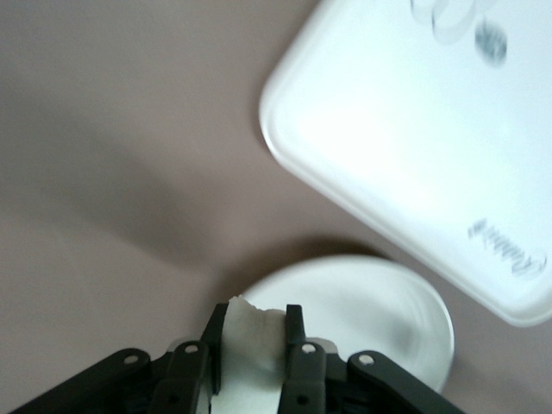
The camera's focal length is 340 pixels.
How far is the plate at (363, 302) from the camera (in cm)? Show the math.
Real size ~ 15.8 cm
Opposite edges: (267, 277), (453, 339)
Apparent size = sqrt((453 - 267)**2 + (339 - 277)**2) = 196 px
Distance = focal length * real size / apparent size = 340 * 15.8 / 196 = 27.4 cm
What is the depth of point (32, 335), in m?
0.237
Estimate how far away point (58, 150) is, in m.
0.200
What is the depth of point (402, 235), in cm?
25.1
